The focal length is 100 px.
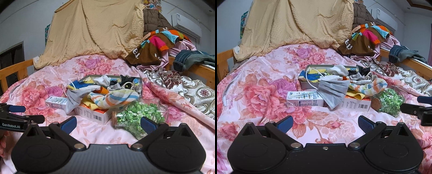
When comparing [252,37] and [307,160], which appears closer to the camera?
[307,160]

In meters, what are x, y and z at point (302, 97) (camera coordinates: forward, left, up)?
(0.291, 0.068, -0.016)

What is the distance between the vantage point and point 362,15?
0.766 metres

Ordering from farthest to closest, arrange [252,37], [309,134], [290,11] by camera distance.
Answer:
1. [290,11]
2. [252,37]
3. [309,134]

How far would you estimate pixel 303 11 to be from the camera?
0.808 meters

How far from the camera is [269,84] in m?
0.321

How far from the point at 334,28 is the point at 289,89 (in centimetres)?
86.3

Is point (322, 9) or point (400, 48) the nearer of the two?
point (400, 48)

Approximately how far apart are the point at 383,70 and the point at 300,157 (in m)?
0.643

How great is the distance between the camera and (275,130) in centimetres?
7.6

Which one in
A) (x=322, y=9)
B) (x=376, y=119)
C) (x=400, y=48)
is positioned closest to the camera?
(x=376, y=119)

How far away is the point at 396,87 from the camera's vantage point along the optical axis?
0.352 meters

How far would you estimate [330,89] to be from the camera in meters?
0.292

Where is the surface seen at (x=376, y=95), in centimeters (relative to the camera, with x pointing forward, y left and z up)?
(30.7, -17.1, -1.1)

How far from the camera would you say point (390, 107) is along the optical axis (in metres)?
0.293

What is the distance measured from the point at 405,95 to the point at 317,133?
362mm

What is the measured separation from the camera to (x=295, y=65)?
629 mm

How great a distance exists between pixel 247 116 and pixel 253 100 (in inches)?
2.40

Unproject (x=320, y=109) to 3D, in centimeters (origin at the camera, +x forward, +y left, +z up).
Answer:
(27.5, 1.6, -4.6)

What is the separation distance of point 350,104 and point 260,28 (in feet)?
3.521

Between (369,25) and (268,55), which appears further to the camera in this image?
(369,25)

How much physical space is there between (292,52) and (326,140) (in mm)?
680

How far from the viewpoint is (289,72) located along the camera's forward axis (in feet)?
1.543
